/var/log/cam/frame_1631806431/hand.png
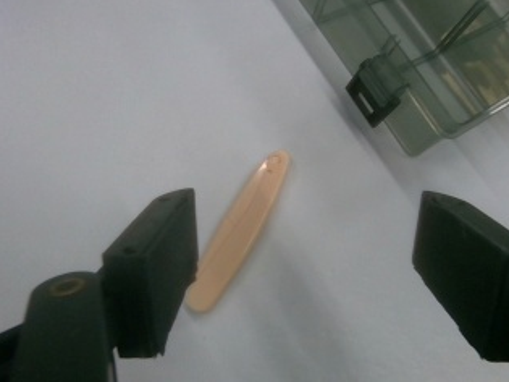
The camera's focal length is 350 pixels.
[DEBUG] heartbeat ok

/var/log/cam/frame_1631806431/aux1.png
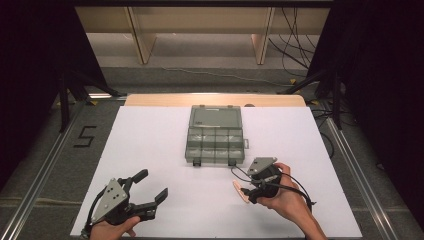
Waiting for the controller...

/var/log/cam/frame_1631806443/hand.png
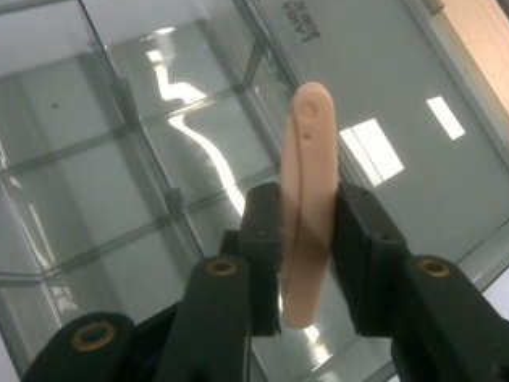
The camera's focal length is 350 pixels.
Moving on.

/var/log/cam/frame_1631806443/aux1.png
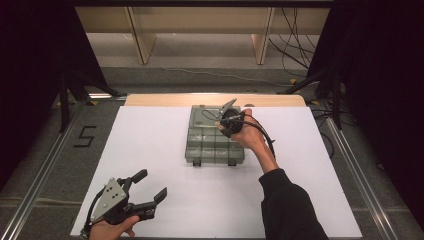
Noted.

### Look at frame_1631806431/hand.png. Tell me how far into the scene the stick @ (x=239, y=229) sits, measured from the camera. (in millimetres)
160 mm

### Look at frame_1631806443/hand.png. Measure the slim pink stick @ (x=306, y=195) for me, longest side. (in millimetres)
66 mm

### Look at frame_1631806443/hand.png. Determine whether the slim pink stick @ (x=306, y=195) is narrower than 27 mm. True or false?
true

